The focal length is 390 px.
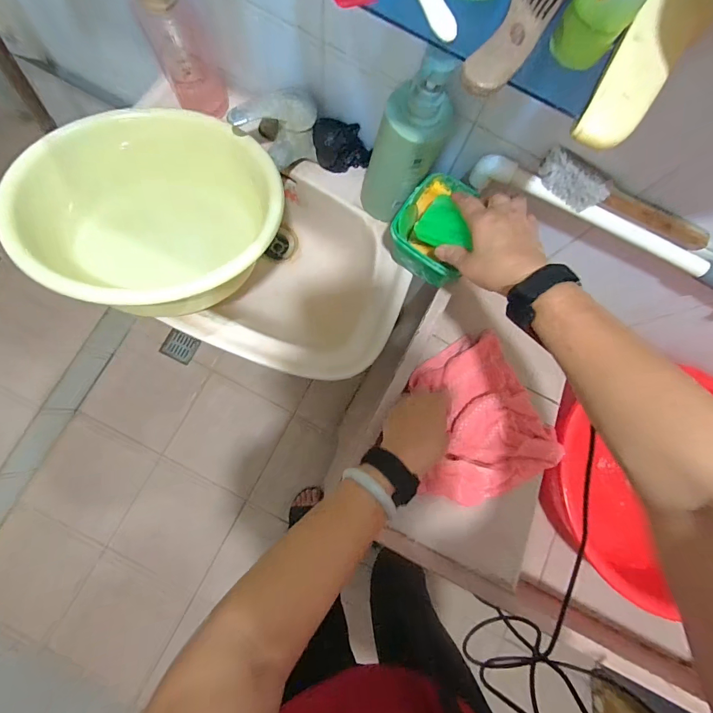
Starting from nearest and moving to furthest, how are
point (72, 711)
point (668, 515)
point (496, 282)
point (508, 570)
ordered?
point (668, 515), point (496, 282), point (508, 570), point (72, 711)

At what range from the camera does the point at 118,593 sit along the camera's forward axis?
1.148 metres

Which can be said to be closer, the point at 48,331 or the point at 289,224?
the point at 289,224

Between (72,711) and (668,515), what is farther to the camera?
(72,711)

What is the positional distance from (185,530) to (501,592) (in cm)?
103.3

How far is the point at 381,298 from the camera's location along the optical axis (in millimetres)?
574

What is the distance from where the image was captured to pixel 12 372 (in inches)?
43.79

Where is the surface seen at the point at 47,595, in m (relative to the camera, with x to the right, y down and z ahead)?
(-0.901, 0.699, 1.141)

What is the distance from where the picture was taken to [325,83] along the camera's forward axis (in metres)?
0.514

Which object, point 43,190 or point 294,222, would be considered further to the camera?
point 294,222

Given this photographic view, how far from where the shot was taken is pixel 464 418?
0.593 m

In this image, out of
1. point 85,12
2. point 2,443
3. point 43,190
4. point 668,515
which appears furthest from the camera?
point 2,443

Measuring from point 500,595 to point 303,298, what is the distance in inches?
20.43

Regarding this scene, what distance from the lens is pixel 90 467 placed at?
119.8 centimetres

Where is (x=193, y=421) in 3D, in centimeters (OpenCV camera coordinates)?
(-53.8, 21.5, 128.9)

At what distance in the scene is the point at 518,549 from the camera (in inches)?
21.93

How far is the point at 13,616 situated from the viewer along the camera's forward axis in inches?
44.80

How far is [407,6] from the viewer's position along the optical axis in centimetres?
26.7

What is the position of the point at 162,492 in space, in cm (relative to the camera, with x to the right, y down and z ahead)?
(-61.4, 43.1, 123.9)

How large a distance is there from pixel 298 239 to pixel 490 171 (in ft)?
1.148

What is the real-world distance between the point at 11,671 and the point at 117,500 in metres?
0.592

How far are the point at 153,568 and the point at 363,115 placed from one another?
1320mm

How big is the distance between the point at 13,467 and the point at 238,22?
127.8 cm
